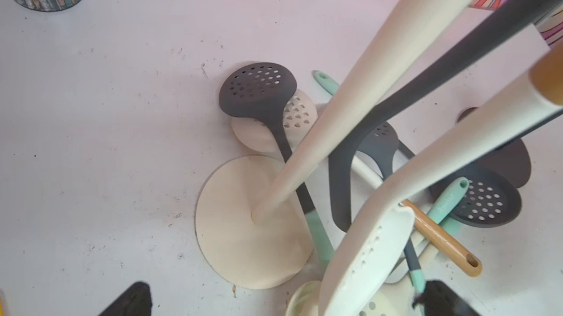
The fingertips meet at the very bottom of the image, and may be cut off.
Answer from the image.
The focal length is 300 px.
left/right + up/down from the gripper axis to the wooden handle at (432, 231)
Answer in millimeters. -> Right: 168 mm; down: 165 mm
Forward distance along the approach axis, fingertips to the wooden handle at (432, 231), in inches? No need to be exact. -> Roughly 8 in
